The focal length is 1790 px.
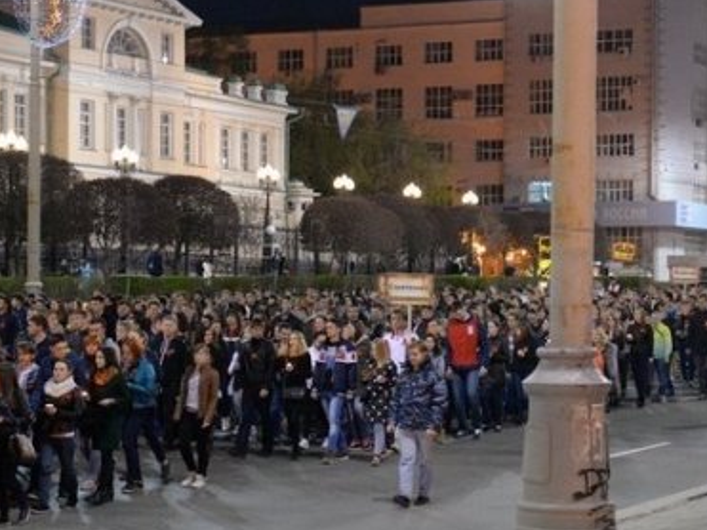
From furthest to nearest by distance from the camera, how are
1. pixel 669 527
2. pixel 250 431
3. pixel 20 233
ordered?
pixel 20 233
pixel 250 431
pixel 669 527

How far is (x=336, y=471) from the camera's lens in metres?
20.1

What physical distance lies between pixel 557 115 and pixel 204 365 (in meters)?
7.60

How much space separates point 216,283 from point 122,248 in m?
8.99

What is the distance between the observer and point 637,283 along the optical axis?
212 feet

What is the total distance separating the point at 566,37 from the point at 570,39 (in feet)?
0.10

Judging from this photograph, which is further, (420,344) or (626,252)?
(626,252)

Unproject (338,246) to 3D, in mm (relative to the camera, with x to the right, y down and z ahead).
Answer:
(-571, -703, 69956)

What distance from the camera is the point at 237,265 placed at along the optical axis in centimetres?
6829

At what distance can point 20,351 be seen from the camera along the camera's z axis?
18416 mm

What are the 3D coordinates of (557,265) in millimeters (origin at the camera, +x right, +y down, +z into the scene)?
(1440, 7, 12614)

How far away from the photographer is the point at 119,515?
54.3 feet

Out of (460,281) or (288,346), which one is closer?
(288,346)

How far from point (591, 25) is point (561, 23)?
0.84 feet

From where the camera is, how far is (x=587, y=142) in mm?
12648

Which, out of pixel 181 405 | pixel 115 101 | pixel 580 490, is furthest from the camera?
pixel 115 101

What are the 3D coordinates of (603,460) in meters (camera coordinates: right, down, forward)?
(1.74, 1.37, 12.43)

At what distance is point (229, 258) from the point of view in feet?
225

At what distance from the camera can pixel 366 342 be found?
2188 cm

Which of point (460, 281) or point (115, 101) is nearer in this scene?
point (460, 281)

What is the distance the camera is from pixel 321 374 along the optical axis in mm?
22301

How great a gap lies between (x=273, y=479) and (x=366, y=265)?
181 feet

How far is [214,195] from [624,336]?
122 feet
